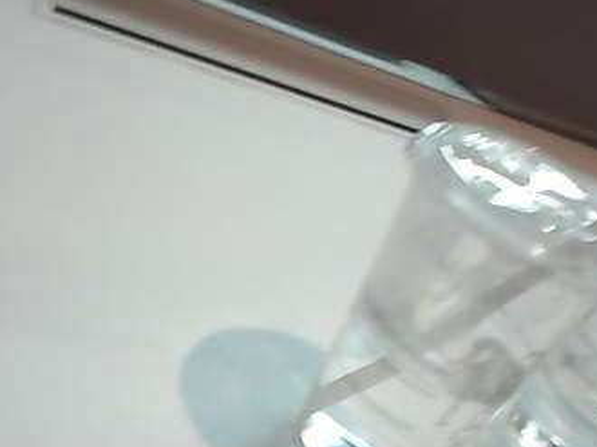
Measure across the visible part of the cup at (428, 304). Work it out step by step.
Actual size ≈ 15.8 cm
Edge pixels: (297, 444), (558, 168)
Size in the image = sqrt((558 - 297)^2 + (444 - 168)^2) = 380 px
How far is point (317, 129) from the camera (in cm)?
64.4
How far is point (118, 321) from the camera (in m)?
0.37
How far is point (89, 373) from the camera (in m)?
0.34
